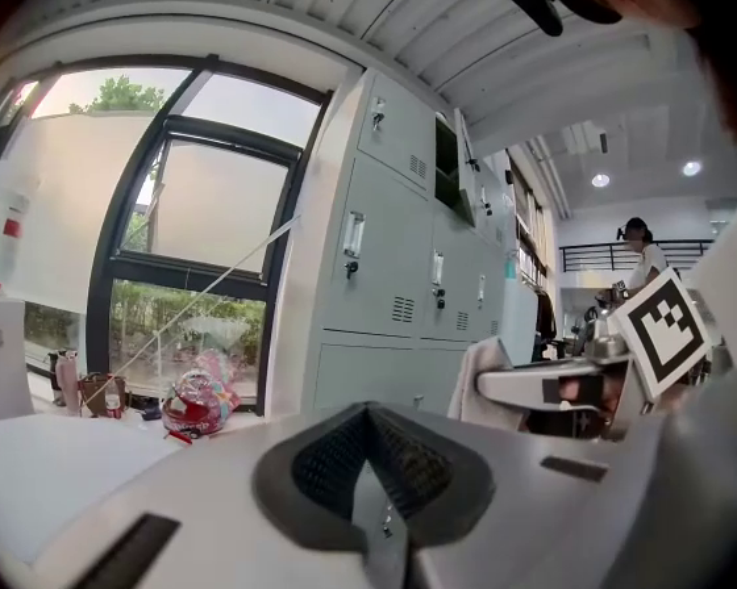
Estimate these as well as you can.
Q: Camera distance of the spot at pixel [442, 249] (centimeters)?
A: 61.0
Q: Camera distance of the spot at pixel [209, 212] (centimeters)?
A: 87.2
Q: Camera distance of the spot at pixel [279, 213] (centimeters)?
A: 102.2
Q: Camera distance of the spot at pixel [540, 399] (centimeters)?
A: 11.5
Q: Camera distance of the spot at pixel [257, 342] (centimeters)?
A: 103.6
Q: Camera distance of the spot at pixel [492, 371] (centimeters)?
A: 15.9
